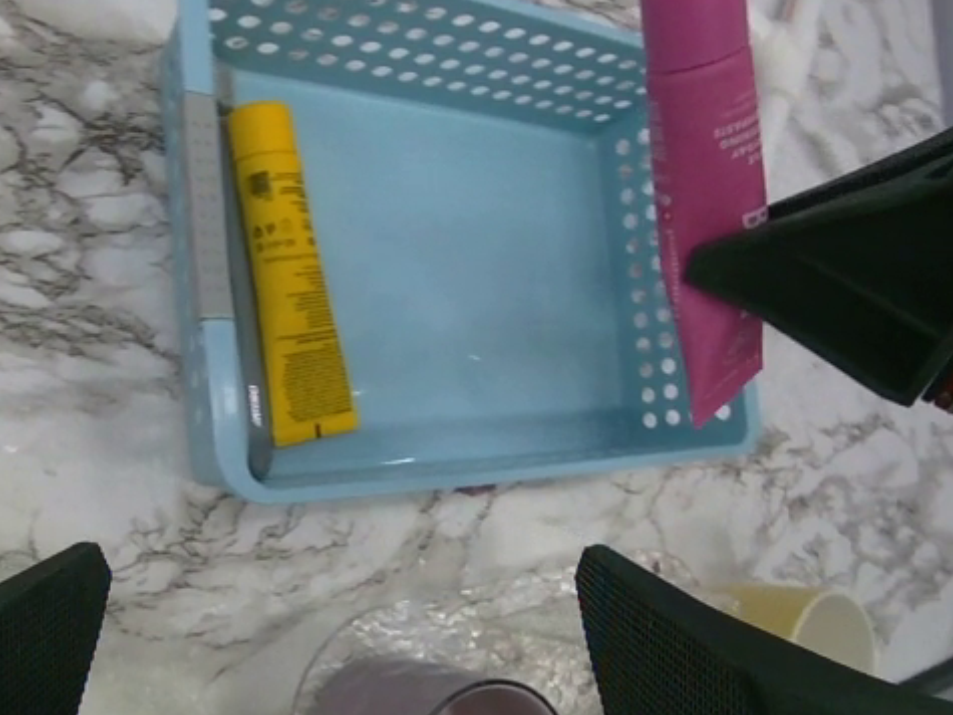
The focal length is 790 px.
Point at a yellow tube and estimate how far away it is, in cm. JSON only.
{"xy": [309, 388], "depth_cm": 36.1}
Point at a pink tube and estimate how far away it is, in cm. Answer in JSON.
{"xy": [705, 131], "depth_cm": 23.3}
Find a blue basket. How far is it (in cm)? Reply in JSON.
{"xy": [470, 121], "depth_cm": 43.3}
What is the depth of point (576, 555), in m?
0.456
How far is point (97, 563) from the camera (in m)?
0.147
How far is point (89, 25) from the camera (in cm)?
33.5
